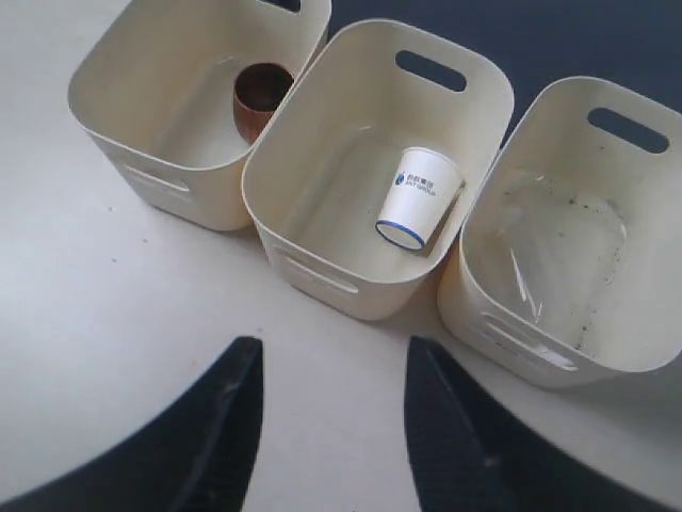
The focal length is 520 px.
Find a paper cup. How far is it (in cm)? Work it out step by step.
Position in the image: (427, 181)
Endpoints: (395, 243), (440, 153)
Span in pixels = sqrt((440 - 395)^2 + (243 - 153)^2) = 101 px
Physical span: about 10.0 cm
Distance from the camera = focal length * physical span / span in pixels = 520 * 10.0 / 101 = 51.5 cm
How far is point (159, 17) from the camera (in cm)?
53.6
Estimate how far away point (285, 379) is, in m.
0.497
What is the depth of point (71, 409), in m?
0.481
